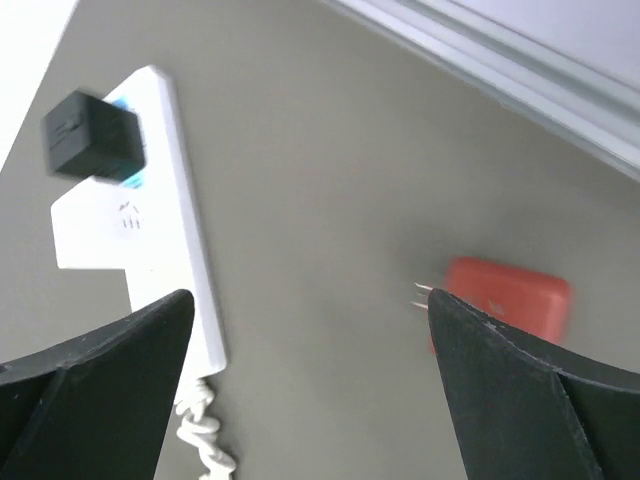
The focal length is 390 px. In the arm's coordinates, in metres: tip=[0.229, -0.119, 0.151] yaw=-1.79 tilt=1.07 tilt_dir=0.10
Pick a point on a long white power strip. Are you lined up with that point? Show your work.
Long white power strip: pixel (141, 230)
Where the gripper would land if lowered straight down: (413, 292)
Offset right in the picture ≈ -0.227 m
Offset up in the picture ≈ 0.051 m
Picture right, in the arm's axes = (cos(yaw), sin(yaw)) = (cos(-1.79), sin(-1.79)) = (-0.217, -0.976)
Picture up, in the arm's axes = (-sin(yaw), cos(yaw)) = (0.976, -0.217)
Move = offset right × picture right + offset up × picture up = -0.227 × (-0.217, -0.976) + 0.051 × (0.976, -0.217) = (0.099, 0.210) m
Target = tip + move = (0.229, -0.119) + (0.099, 0.210) = (0.328, 0.091) m
Length of the move = √(0.099² + 0.210²) = 0.232 m
Lined up (within 0.02 m)? 0.232 ≥ 0.02, so no
